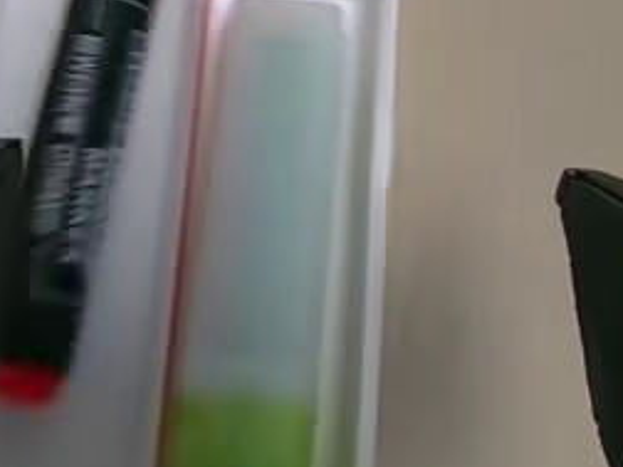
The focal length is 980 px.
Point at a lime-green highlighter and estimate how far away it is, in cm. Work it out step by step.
Location: (253, 364)
Edge pixels: (189, 264), (337, 281)
Apparent size = √((337 - 189)² + (281 - 264)²) = 149 px
True size ≈ 2.8 cm
Depth = focal length · true size / apparent size = 980 · 2.8 / 149 = 18.4 cm
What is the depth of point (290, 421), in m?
0.171
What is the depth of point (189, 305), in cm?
18.1
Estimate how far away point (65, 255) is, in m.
0.180
